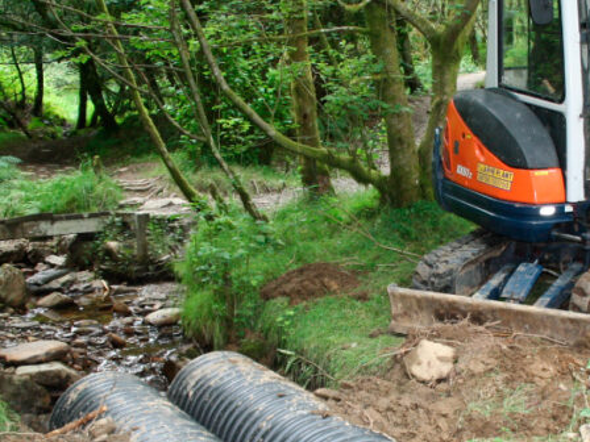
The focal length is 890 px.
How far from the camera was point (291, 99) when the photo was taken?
1146 centimetres

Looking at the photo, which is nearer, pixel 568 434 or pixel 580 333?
pixel 568 434

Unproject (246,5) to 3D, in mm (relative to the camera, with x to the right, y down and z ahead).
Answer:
(-520, -2413, 10272)

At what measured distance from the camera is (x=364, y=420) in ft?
17.7

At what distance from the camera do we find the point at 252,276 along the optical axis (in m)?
8.92

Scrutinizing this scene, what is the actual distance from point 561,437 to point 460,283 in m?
2.15

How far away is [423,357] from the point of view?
6.04 meters

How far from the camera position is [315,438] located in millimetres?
5074

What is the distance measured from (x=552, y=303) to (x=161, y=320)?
5.20 meters

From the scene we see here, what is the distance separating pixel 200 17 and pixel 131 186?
4.74 meters

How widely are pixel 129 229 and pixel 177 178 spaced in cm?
173

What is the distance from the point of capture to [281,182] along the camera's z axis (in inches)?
568

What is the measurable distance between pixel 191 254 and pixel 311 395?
4.92m

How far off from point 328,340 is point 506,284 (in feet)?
4.95

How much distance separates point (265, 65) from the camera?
1102 cm

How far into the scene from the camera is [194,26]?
8.20 m

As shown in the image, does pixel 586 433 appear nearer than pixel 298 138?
Yes

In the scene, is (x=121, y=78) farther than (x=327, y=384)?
Yes

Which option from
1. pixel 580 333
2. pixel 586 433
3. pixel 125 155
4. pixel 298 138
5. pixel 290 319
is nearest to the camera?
pixel 586 433

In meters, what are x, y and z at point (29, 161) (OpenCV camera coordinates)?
(-5.24, -1.18, 18.76)

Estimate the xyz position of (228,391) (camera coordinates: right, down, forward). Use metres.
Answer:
(-0.43, 1.13, 6.01)

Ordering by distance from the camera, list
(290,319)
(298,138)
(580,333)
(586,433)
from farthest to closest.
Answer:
(298,138), (290,319), (580,333), (586,433)

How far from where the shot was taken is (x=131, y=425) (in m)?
5.45
